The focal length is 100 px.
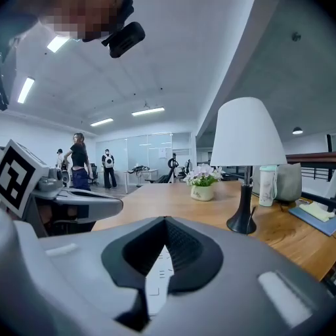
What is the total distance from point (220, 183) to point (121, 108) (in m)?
4.732

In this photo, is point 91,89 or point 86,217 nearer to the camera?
point 86,217

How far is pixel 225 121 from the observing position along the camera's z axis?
20.8 centimetres

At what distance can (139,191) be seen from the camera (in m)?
0.723

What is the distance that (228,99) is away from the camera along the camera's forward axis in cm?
259.0

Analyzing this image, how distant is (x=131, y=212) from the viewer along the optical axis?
1.271 feet

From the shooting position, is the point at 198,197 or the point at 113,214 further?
the point at 198,197

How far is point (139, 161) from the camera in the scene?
4240 mm

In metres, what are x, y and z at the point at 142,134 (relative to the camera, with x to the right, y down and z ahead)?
(-1.150, -1.510, 4.211)

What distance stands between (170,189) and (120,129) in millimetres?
4718

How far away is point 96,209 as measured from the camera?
0.355 ft

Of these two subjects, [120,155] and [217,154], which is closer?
[217,154]

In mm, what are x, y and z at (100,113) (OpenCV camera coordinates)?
(-3146, -2590, 3771)

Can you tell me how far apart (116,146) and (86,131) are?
5.949 feet

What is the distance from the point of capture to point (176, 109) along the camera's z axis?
397.0 centimetres

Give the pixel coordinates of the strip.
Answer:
(158, 276)

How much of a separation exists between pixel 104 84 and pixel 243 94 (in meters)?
4.350

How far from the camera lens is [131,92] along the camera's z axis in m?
2.936
